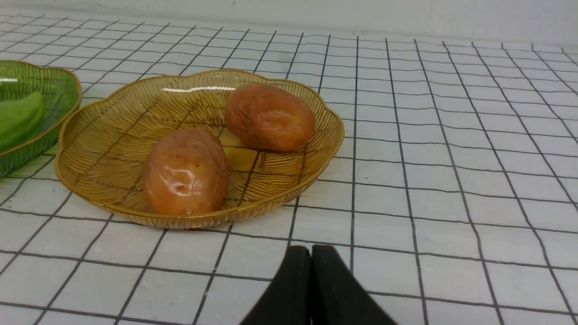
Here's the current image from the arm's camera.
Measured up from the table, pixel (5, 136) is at 3 centimetres.
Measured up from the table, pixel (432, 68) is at 0 centimetres.
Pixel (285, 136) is 3 centimetres above the table.
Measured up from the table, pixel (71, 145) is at 3 centimetres.
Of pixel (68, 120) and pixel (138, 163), pixel (138, 163) is lower.
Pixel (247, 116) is 4 centimetres above the table.
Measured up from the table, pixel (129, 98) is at 3 centimetres.
